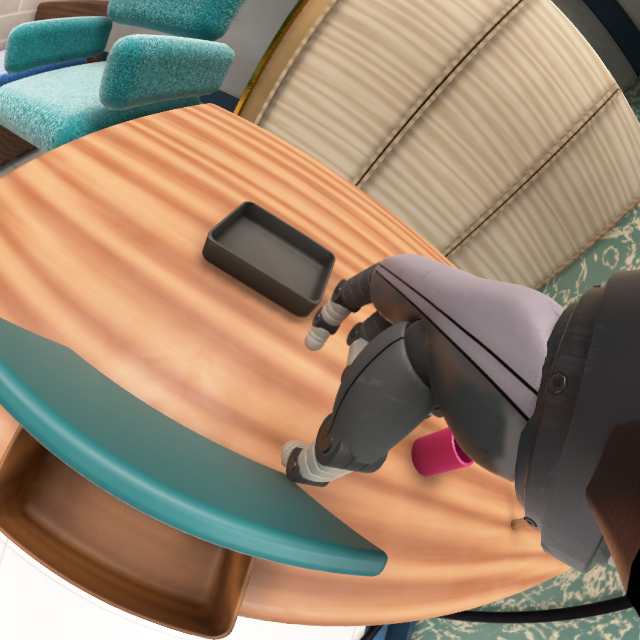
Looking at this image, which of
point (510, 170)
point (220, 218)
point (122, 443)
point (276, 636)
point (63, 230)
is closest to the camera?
point (122, 443)

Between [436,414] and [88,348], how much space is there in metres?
0.219

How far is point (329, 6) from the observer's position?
0.526m

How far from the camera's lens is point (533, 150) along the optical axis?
2.338 feet

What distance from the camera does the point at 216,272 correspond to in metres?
0.246

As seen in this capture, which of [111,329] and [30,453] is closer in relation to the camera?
[30,453]

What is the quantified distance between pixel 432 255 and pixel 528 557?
616 mm

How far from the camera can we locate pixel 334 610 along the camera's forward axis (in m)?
0.129

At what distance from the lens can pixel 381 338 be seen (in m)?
0.082

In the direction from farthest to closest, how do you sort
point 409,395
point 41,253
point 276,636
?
point 276,636 → point 41,253 → point 409,395

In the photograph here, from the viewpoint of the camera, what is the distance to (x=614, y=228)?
72.3 cm

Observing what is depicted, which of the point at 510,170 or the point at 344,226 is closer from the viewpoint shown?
the point at 344,226

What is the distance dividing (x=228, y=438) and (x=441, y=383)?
0.159 m

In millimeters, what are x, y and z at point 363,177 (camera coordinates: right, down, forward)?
(166, -545, 985)

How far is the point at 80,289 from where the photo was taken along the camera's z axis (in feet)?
0.536

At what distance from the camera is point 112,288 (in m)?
0.181

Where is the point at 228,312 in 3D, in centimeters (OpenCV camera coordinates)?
(-7.7, -0.6, 23.1)

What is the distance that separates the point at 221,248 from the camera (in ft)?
0.752

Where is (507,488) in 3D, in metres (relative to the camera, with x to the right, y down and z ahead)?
(0.274, 0.247, 0.301)

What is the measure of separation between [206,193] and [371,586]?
1.407 ft

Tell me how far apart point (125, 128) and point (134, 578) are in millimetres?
511

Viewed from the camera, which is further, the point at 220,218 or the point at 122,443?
the point at 220,218

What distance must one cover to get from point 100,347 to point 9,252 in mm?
136
